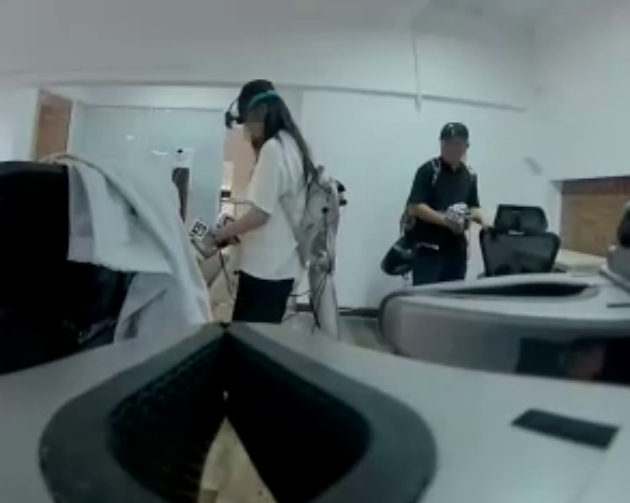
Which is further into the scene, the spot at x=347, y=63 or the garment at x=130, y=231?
spot at x=347, y=63
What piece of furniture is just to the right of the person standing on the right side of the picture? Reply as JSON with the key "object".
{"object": "black office chair"}
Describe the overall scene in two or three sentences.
This is a wide-angle view of an indoor room with white walls, seen from low over a light grey surface with a dark-rimmed opening in the foreground. Two people stand in the room: one with long hair, a white top and a backpack, and another in a dark shirt and cap holding something in their hands. A light cloth hangs over something dark on the left, and a black chair stands on the right.
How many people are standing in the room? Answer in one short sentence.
There are two people standing in the room.
